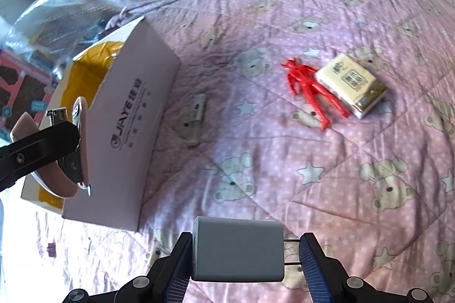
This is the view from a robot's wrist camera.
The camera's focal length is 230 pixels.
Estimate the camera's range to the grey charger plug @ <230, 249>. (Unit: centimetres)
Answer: Approx. 9.9 cm
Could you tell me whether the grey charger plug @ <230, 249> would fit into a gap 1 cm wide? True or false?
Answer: False
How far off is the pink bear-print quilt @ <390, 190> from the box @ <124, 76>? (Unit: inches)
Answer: Approx. 13.7 in
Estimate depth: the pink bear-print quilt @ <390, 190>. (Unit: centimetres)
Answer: Approx. 20.9 cm
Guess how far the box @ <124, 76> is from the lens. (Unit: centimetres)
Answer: Approx. 25.4 cm
